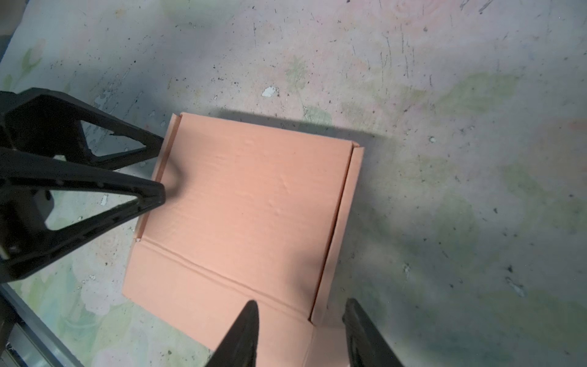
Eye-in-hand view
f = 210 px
Tell me if point <304, 29> is farther away than the box at <254, 206>.
[1] Yes [2] No
Answer: [1] Yes
Would you say point <262, 131> lies more than 20 centimetres from where the camera is?
[1] Yes [2] No
Answer: [2] No
what depth is point <304, 157> at
[1] 6.3 centimetres [2] 2.9 centimetres [3] 13.4 centimetres
Answer: [3] 13.4 centimetres
From where the camera is, is point <260, 294> the more distant one compared to point <399, 128>?
[1] Yes [2] No
Answer: [2] No
